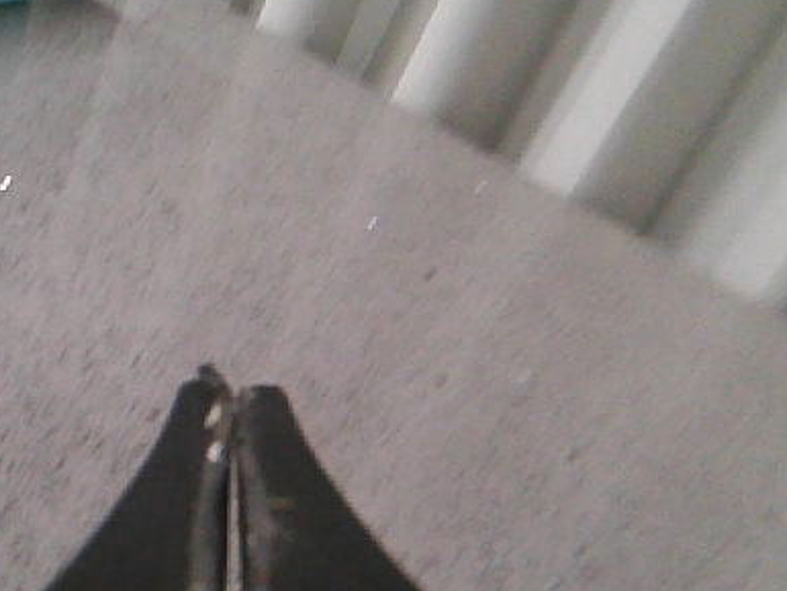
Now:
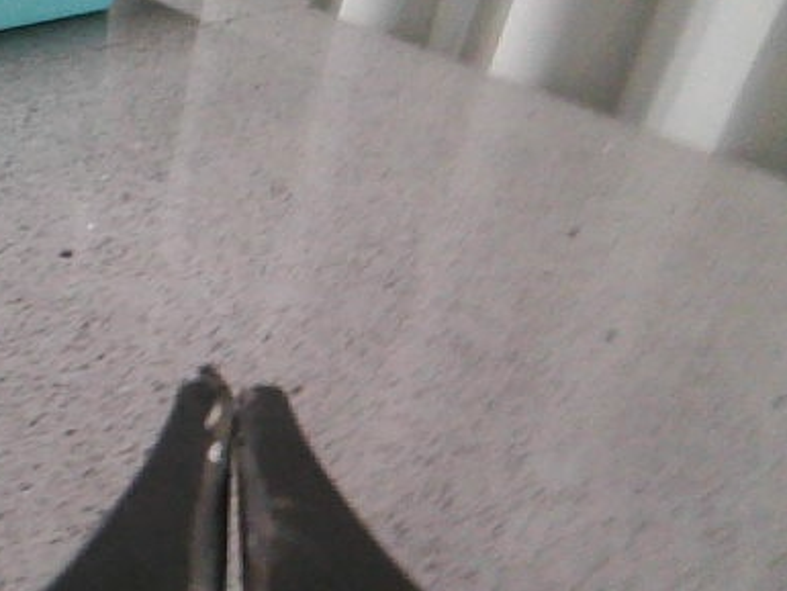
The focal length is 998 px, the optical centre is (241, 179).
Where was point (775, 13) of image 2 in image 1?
[644, 83]
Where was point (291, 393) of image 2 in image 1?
[148, 416]
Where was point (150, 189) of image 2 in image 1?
[47, 200]
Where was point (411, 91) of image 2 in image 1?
[311, 113]
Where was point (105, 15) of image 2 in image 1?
[28, 4]
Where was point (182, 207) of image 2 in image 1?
[76, 221]
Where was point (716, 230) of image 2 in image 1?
[559, 280]
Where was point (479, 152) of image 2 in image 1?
[362, 183]
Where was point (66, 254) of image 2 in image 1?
out of view
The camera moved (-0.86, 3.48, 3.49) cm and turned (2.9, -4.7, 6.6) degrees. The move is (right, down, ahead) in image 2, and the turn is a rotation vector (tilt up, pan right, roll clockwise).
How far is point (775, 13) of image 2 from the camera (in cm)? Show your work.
In image 1: (644, 83)
Lens distortion: small
Corrected for the turn = (644, 83) rotated by (-2.9, 4.7, -6.6) degrees = (729, 79)
Parallax in y = 79 - 13 = 66 px
Pixels from centre = 79 - 179 = -100 px
Depth = (focal length * move down - pixels from centre * move ahead) / parallax = (998 * 3.48 - (-100) * 3.49) / 66 = (3473.04 - (-349)) / 66 = 3822.04 / 66 = 57.9 cm
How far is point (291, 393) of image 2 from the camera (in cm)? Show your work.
In image 1: (148, 416)
Lens distortion: small
Corrected for the turn = (148, 416) rotated by (-2.9, 4.7, -6.6) degrees = (260, 474)
Parallax in y = 474 - 393 = 81 px
Pixels from centre = 474 - 179 = 295 px
Depth = (focal length * move down - pixels from centre * move ahead) / parallax = (998 * 3.48 - 295 * 3.49) / 81 = (3473.04 - 1029.55) / 81 = 2443.49 / 81 = 30.2 cm
